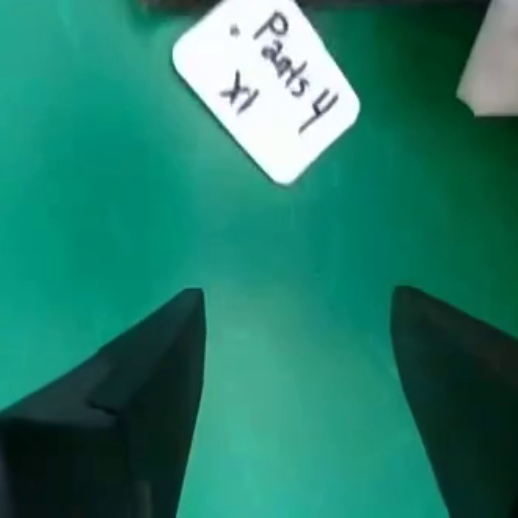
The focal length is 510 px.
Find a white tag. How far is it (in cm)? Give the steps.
Position in the image: (256, 65)
Endpoints: (214, 8), (329, 143)
Apparent size = √((329 - 214)² + (143 - 8)²) = 177 px
Actual size ≈ 5.1 cm
Depth = focal length · actual size / apparent size = 510 · 5.1 / 177 = 14.7 cm
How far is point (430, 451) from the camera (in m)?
0.09
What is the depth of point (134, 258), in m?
0.15
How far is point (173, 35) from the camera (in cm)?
14.2
